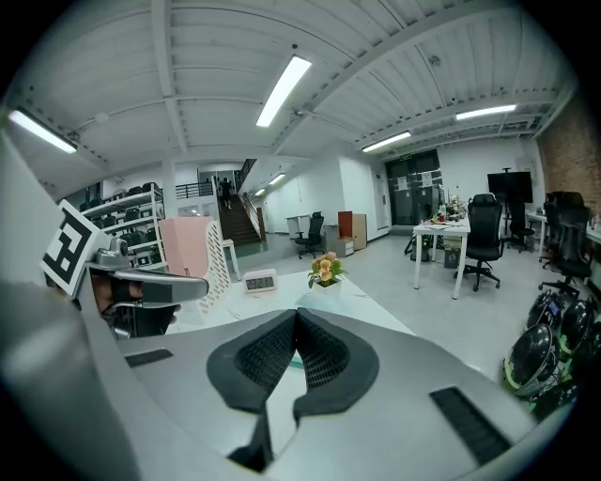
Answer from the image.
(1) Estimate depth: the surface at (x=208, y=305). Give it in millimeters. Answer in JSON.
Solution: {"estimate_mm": 385}
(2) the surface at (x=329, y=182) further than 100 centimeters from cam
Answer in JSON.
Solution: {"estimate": true}
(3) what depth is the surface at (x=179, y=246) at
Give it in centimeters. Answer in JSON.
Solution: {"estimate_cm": 31.6}
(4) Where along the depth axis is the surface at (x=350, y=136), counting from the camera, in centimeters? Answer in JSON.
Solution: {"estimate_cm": 289.1}
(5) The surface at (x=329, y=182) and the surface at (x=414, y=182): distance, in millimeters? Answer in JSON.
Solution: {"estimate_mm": 2735}
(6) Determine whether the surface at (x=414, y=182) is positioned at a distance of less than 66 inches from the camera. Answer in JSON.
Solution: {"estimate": false}
